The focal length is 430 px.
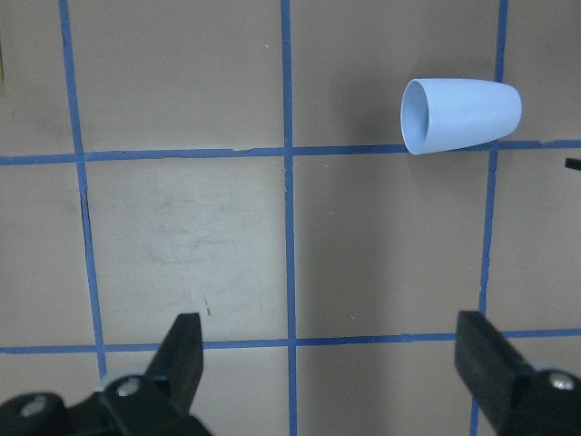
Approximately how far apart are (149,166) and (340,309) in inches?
11.19

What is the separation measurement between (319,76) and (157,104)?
18.3cm

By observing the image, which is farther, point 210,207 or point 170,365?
point 210,207

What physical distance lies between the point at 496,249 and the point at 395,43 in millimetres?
272

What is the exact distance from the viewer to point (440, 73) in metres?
0.478

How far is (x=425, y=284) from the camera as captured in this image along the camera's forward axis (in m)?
0.523

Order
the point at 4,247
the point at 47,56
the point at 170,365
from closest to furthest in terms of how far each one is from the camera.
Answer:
the point at 170,365, the point at 47,56, the point at 4,247

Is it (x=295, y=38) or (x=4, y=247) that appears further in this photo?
(x=4, y=247)

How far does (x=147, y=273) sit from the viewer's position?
510 mm

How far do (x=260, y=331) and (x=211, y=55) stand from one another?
328mm

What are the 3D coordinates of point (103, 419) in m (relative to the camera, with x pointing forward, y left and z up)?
(0.092, 0.042, -0.044)

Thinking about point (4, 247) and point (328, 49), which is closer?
point (328, 49)

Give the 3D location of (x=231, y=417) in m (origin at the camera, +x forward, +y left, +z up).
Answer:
(0.548, 0.085, -0.260)

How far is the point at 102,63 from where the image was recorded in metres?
0.464

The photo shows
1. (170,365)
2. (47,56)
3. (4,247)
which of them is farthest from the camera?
(4,247)

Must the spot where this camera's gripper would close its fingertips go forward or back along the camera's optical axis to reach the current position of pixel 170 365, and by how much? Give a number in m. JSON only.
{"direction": "back", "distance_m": 0.047}

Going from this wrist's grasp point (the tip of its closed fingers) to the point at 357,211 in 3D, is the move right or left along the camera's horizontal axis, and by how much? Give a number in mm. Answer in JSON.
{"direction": "right", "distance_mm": 59}

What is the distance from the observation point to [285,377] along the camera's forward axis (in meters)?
0.540

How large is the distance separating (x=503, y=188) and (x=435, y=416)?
0.308 meters

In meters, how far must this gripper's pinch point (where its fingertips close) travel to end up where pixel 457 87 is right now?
0.343

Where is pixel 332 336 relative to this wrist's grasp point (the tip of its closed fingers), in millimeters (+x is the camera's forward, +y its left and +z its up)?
(372, -32, -111)

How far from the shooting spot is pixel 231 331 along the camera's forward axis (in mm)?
526

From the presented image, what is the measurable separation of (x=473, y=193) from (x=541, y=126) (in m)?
0.108

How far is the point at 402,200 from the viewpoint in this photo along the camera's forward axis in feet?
1.649

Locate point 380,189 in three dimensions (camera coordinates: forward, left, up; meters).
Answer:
(0.499, -0.097, 0.032)

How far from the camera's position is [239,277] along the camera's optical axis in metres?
0.514

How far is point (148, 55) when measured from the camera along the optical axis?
464 mm
